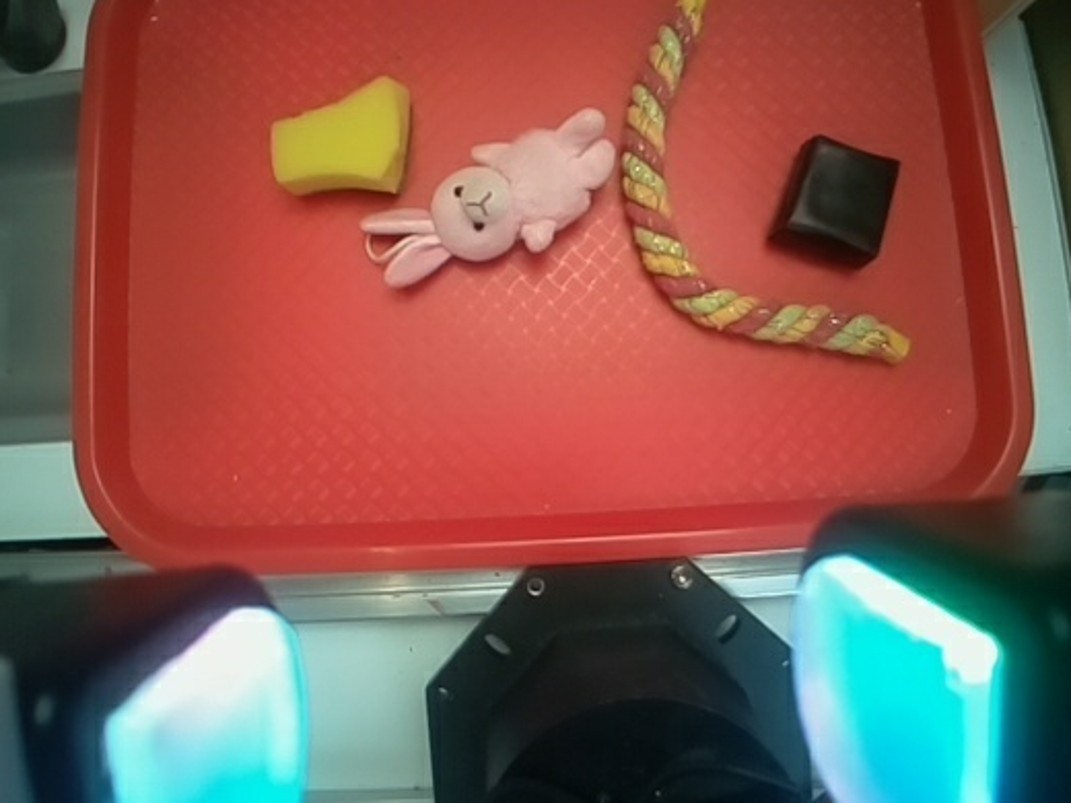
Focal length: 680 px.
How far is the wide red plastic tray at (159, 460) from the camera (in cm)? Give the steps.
Actual size: about 42.5 cm
Edges: (78, 248), (1004, 204)
Size in pixels = sqrt((1004 - 78)^2 + (248 - 204)^2) = 927 px
Depth = focal length * actual size / size in pixels = 680 * 42.5 / 927 = 31.2 cm
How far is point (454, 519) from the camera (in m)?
0.30
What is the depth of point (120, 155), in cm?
31.1
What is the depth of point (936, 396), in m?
0.31
